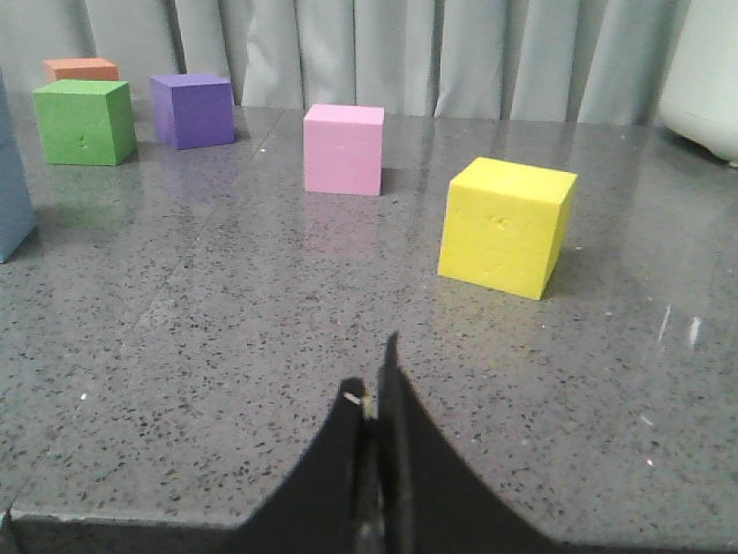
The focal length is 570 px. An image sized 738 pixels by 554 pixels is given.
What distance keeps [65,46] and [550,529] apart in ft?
2.550

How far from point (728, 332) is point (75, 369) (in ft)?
1.060

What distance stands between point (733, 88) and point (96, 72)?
2.075 ft

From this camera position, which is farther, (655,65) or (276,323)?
(655,65)

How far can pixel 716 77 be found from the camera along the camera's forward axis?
22.29 inches

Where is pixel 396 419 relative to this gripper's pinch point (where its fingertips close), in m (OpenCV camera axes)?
(0.002, -0.006, -0.023)

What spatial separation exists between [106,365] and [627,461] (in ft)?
0.723

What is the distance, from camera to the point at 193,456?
0.210 metres

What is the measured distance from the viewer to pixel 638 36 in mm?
702

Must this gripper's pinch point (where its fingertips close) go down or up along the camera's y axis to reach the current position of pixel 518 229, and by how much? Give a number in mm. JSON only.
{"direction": "up", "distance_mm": 51}

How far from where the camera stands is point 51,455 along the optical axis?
0.208 metres

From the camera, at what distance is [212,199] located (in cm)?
44.3

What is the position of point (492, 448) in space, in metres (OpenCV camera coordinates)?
(0.049, 0.071, 0.220)

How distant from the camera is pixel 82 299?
0.997 feet

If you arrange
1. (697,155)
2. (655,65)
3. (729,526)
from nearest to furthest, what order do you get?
(729,526)
(697,155)
(655,65)

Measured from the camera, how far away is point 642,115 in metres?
0.753

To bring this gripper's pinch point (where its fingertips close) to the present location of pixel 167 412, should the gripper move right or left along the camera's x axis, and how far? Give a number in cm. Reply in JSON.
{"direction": "left", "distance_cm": 8.2}

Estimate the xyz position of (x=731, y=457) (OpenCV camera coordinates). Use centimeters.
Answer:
(14.2, 7.5, 22.2)

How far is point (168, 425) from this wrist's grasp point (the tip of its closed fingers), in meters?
0.137

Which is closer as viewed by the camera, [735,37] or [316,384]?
[316,384]

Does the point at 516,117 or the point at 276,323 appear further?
the point at 516,117

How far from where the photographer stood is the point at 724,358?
282 mm

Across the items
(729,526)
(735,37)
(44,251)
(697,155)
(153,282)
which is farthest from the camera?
(697,155)

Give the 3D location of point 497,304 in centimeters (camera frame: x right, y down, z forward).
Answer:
(7.4, 2.3, 31.9)

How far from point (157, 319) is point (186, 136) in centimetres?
31.0

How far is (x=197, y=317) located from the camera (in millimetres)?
292

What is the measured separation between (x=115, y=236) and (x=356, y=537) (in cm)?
35.1
